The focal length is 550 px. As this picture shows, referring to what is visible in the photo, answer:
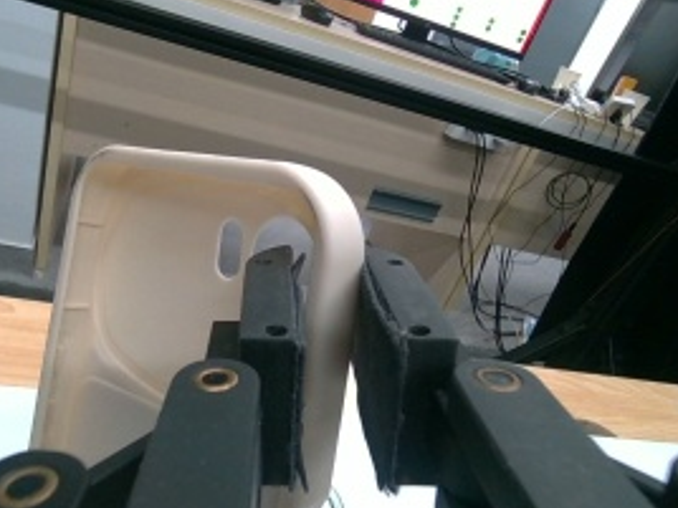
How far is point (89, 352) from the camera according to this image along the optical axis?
0.481 feet

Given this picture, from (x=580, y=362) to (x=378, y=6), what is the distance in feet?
3.63

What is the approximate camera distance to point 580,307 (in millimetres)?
1482

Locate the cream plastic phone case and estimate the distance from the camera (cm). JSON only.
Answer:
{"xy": [165, 327], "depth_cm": 15.1}

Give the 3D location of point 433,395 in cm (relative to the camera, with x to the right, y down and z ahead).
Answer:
(1.3, 2.0, 7.9)

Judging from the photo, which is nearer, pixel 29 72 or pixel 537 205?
pixel 29 72

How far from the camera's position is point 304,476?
9.5 cm

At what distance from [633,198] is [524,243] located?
15.58 inches

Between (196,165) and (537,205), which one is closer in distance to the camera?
(196,165)

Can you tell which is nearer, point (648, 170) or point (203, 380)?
point (203, 380)

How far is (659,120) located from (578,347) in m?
0.57

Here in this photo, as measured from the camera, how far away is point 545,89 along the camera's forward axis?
1.64 metres

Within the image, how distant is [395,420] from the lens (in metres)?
0.08

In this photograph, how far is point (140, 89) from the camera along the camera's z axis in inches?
46.25

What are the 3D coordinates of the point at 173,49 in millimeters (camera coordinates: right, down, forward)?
(-358, -442, 1149)

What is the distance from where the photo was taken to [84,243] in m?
0.15

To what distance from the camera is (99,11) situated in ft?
2.61

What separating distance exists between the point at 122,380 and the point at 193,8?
112.3 cm
